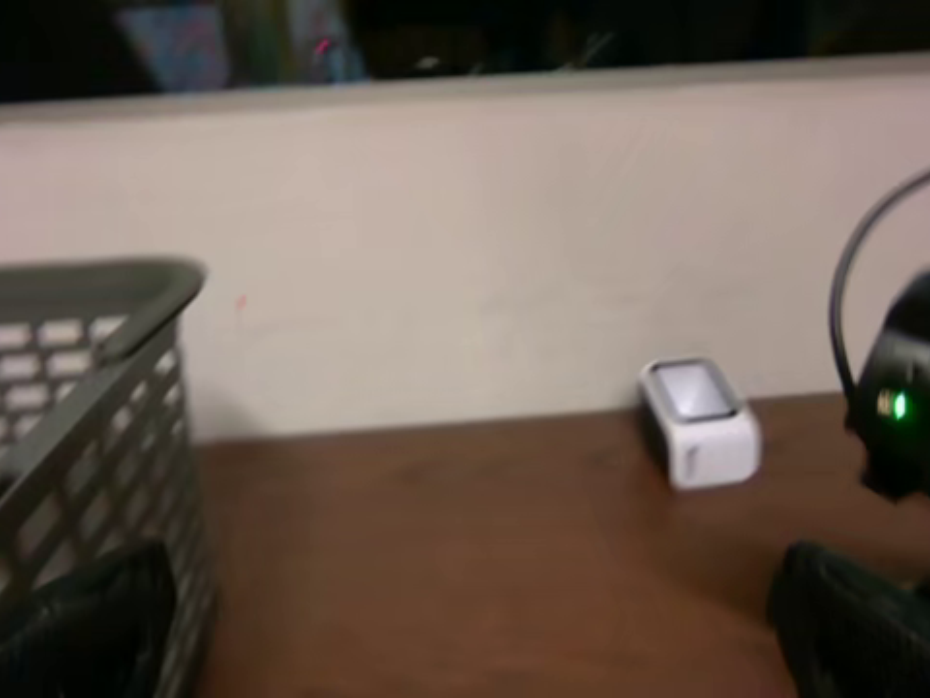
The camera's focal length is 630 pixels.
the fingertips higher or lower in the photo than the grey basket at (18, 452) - lower
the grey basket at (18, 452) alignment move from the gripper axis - 15.9 cm to the left, 5.7 cm down
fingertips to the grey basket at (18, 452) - 20.2 cm
